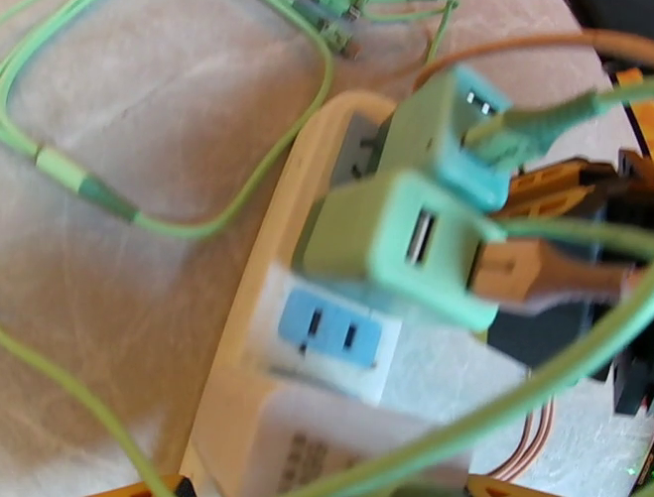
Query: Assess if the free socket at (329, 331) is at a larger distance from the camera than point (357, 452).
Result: yes
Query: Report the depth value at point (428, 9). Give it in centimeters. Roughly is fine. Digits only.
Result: 22
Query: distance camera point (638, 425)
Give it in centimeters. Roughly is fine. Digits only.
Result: 29
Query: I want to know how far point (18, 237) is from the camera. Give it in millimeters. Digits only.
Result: 110
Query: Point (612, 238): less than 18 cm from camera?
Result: yes
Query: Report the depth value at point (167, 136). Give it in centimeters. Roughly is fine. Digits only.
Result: 14
